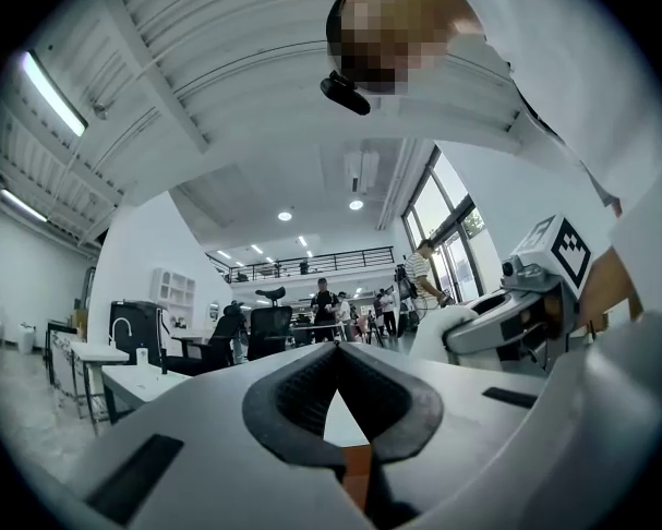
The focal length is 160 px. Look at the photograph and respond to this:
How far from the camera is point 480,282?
2.980m

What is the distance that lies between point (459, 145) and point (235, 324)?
15.808 ft

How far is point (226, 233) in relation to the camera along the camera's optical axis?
25.124 ft

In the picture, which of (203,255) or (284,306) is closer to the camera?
(284,306)

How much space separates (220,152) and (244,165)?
426.4cm

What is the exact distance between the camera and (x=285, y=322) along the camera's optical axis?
1.645 m

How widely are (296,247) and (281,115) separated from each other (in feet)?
22.079

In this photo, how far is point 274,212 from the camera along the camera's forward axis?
22.423 ft

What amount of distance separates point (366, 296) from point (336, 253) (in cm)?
231.2

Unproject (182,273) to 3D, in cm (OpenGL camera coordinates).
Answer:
(-340.4, -19.9, -305.7)

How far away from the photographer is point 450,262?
4.010 meters

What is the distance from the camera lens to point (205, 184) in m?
5.015

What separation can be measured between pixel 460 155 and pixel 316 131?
3075 mm

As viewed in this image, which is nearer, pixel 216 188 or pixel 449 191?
pixel 449 191

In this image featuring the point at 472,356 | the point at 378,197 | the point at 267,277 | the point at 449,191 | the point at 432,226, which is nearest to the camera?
the point at 472,356

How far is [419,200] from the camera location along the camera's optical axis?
5.247m

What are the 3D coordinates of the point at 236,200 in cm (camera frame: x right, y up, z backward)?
(-391.1, 265.5, -599.1)

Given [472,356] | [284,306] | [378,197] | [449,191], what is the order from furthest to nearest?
[378,197] > [449,191] > [284,306] > [472,356]

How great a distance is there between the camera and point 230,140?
1296 mm

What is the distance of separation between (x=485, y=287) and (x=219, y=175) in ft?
27.945

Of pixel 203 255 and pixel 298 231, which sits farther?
pixel 298 231

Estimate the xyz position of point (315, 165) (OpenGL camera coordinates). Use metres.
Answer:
(-0.522, 3.322, -4.959)

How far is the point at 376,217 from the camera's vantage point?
24.214ft
